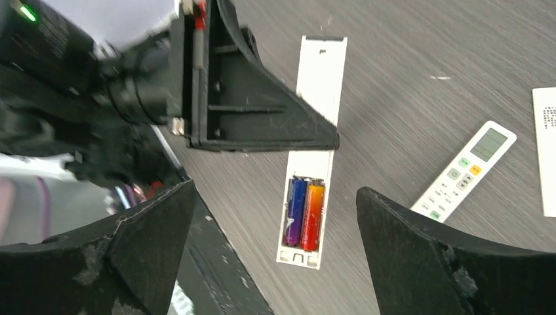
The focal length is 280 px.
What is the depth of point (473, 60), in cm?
36.7
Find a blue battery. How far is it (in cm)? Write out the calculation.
Pixel: (297, 184)
Opposite edges: (292, 245), (299, 179)
Size in pixels = sqrt((299 - 292)^2 + (245 - 179)^2) = 66 px
Physical size ≈ 4.4 cm
Distance = focal length * physical size / size in pixels = 280 * 4.4 / 66 = 18.7 cm
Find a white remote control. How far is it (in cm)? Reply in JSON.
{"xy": [493, 139], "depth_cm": 32.6}
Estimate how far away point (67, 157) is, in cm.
33.5
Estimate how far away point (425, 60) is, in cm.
38.5
